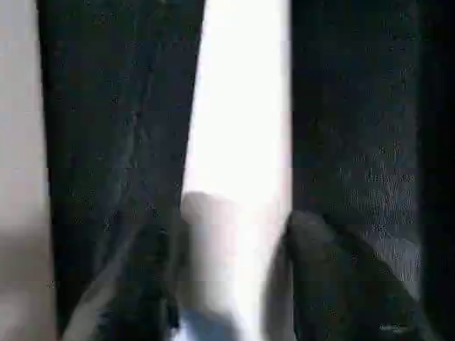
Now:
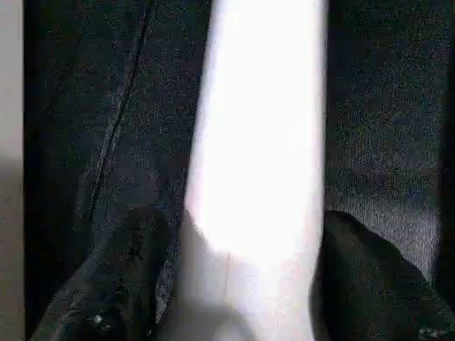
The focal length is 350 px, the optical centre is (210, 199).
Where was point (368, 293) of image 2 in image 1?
on the gripper
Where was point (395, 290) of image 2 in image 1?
on the gripper
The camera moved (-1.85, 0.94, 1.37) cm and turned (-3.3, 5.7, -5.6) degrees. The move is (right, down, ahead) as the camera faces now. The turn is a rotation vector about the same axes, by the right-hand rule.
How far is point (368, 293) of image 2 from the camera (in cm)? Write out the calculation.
Same point in image 1: it moves with the camera, so can't triangulate
Estimated depth ≈ 7.1 cm
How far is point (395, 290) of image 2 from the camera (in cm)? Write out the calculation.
Same point in image 1: it moves with the camera, so can't triangulate
Estimated depth ≈ 6.6 cm
